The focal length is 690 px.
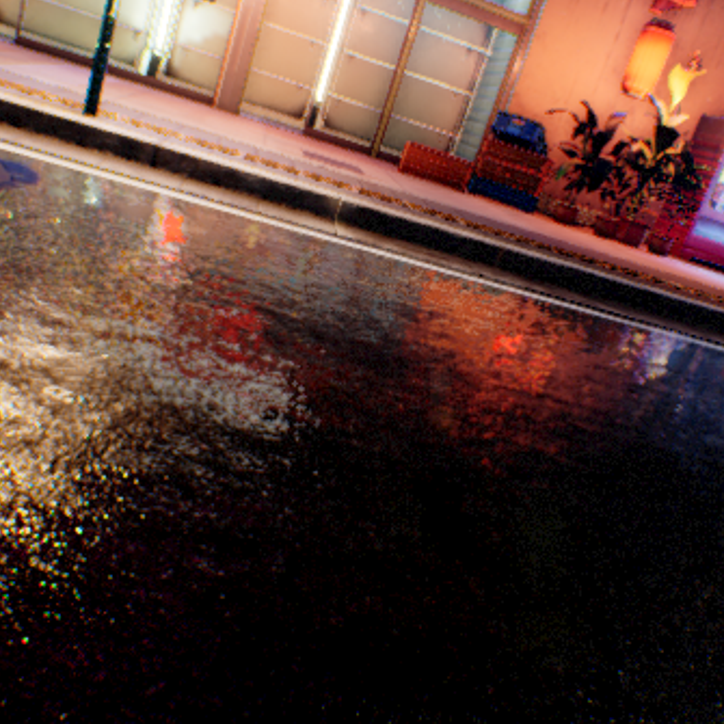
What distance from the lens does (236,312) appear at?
2.88 meters

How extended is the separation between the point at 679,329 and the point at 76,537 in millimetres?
5399

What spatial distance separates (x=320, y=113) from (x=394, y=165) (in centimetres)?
184

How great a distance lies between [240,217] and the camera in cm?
454

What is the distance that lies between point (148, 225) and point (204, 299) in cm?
101

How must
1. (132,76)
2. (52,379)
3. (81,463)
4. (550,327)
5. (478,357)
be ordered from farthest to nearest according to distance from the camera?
(132,76) → (550,327) → (478,357) → (52,379) → (81,463)

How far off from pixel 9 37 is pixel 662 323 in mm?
9370

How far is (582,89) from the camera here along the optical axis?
9.52m

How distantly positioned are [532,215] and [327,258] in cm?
585

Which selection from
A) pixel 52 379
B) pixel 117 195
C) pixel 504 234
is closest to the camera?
pixel 52 379

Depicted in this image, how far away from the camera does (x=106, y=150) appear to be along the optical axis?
487 cm

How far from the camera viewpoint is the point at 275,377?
7.94 ft

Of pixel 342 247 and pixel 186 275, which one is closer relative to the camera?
pixel 186 275

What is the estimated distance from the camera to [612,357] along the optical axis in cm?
416

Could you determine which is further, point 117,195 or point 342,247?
point 342,247

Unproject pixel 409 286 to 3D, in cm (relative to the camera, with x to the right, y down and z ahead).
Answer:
(30, -49, 423)

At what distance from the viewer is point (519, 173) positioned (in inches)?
354

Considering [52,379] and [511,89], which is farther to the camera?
[511,89]

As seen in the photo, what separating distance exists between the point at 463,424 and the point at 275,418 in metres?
0.75

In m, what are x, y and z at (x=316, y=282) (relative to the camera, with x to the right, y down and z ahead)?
(-0.24, -0.45, 3.67)

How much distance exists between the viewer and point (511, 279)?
17.7ft

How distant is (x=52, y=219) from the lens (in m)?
3.26

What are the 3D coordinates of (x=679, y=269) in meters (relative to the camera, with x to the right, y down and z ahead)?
(4.08, -1.24, 8.66)
